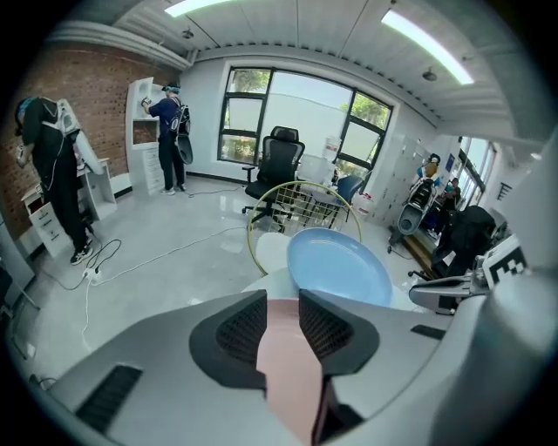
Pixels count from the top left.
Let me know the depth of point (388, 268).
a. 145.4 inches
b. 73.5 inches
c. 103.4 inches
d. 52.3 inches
d

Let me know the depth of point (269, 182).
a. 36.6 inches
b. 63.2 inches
b

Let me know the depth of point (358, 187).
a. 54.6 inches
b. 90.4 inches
a

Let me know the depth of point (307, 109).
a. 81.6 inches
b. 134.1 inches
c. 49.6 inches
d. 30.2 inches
a

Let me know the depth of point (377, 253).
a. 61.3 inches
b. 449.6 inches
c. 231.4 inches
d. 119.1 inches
a

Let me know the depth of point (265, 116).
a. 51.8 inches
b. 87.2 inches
b

